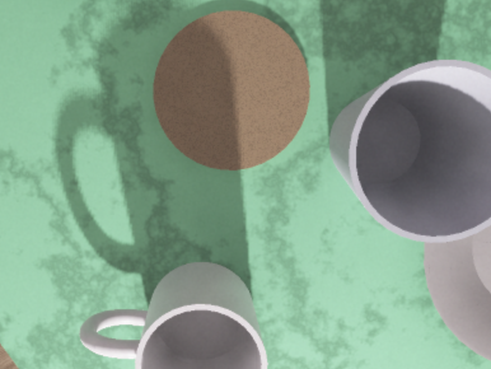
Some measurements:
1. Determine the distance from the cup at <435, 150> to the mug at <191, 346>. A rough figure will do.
Somewhere around 20 cm.
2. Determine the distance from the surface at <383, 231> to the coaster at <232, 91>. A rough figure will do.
Somewhere around 13 cm.
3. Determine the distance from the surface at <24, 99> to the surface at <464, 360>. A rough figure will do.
Somewhere around 34 cm.
